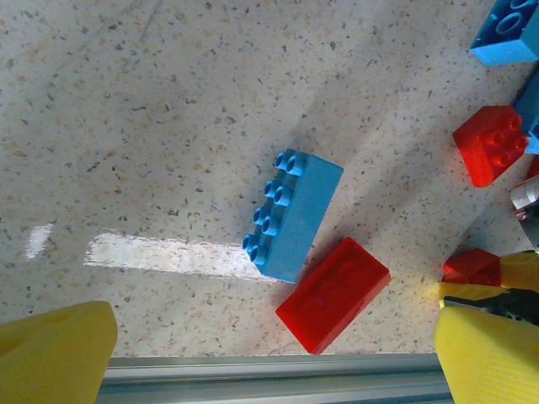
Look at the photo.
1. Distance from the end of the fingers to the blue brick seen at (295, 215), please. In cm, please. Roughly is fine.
7 cm.
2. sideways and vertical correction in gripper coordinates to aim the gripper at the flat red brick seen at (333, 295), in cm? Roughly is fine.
Right: 3 cm, then down: 6 cm.
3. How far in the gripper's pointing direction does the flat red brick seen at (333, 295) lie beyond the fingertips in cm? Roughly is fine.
8 cm.
